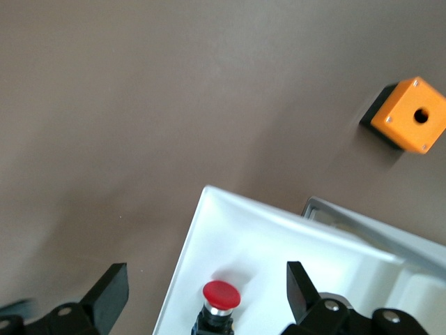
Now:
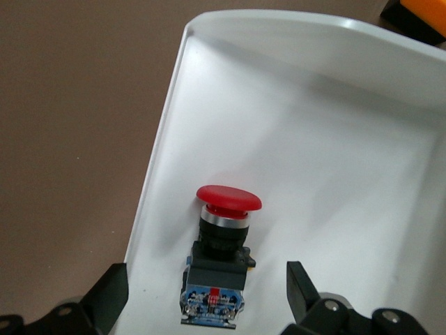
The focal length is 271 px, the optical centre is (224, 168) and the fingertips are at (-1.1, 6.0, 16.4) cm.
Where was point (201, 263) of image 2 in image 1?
[203, 332]
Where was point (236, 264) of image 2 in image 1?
[223, 332]
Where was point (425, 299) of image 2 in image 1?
out of view
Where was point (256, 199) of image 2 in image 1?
[237, 298]
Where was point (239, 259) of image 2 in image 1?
[225, 330]
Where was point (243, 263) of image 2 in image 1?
[227, 332]
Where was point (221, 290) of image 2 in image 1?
out of view
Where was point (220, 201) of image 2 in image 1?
[215, 299]
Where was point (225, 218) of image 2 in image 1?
[217, 309]
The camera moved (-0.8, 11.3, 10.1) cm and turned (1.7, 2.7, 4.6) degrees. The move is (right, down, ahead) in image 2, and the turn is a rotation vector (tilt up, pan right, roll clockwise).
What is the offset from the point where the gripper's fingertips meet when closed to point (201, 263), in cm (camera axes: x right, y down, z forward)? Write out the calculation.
Same point in image 1: (203, 332)
Lens distortion: small
Without the rotation = (203, 332) rotated by (-1.7, -2.7, -4.6) degrees = (203, 346)
Disparity in y = 346 - 263 = 83 px
Pixels from centre = 346 - 168 = 178 px
Depth = (focal length × move down - pixels from centre × move ahead) / disparity = (271 × 11.3 - 178 × 10.1) / 83 = (3062.3 - 1797.8) / 83 = 1264.5 / 83 = 15.2 cm
Right of the camera = (x - centre x) × depth / focal length = (201 - 224) × 15.2 / 271 = -1.3 cm
Down from the camera = (y - centre y) × depth / focal length = (263 - 168) × 15.2 / 271 = 5.3 cm
Offset = (right, down, depth) - fingertips = (-1.3, 5.3, 15.2) - (-1.1, 6.0, 16.4) = (-0.2, -0.7, -1.2) cm
Between the fingers? yes
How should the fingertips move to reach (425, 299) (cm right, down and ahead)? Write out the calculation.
Same point in image 1: out of view, so can't triangulate
Estimated depth ≈ 18.3 cm
Right of the camera ≈ 13.7 cm
Down from the camera ≈ 9.0 cm
Offset = (right, down, depth) - fingertips = (13.7, 9.0, 18.3) - (-1.1, 6.0, 16.4) = (14.8, 3.0, 1.9) cm
Between the fingers? no
